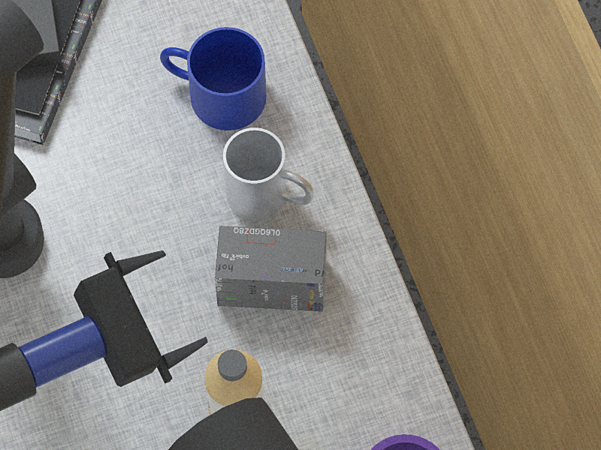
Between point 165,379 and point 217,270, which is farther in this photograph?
point 217,270

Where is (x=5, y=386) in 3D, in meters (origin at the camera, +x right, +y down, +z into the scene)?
(-0.267, 0.146, 2.395)

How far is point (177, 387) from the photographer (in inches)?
111.88

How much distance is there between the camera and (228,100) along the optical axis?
2.904 meters

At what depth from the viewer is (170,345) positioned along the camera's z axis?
2.862 meters

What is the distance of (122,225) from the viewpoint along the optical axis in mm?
2922

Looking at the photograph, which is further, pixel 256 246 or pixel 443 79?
pixel 443 79

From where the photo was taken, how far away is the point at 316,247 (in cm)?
282.7

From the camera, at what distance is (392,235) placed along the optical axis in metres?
3.660

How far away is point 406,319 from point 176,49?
15.52 inches

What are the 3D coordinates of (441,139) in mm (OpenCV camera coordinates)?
(167, -101, 3140)

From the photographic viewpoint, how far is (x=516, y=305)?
3.036 meters

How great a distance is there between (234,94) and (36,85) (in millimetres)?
231

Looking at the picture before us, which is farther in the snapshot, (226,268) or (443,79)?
(443,79)

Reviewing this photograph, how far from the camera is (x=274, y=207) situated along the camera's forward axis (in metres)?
2.908

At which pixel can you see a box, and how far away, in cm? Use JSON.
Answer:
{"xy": [270, 268], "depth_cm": 281.6}

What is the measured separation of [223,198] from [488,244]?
1.110 ft

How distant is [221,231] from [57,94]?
273 mm
